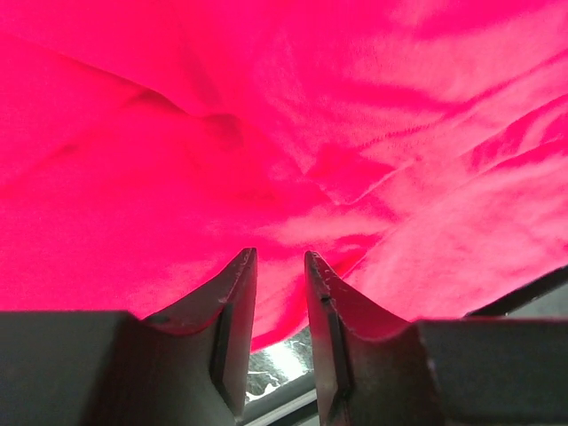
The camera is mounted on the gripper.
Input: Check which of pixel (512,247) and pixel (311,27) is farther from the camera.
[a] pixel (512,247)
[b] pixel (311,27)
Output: [a] pixel (512,247)
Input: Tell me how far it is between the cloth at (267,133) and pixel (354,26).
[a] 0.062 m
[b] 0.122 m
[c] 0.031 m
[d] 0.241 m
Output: [a] 0.062 m
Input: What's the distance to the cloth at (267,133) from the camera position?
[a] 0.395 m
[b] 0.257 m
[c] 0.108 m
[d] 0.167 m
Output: [d] 0.167 m
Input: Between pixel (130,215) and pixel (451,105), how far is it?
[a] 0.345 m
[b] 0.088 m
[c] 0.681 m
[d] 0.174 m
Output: [d] 0.174 m
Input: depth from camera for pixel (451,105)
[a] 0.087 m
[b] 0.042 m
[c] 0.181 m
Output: [c] 0.181 m
